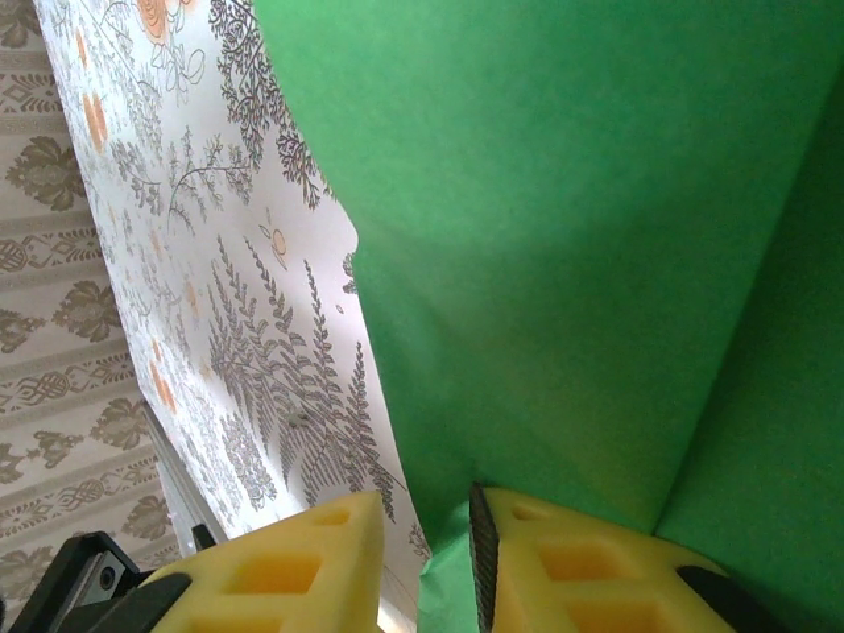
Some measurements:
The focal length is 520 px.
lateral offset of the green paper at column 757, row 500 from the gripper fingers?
right 35 mm
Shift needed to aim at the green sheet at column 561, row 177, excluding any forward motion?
right 15 mm and up 60 mm
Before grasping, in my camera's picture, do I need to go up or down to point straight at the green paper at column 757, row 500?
up
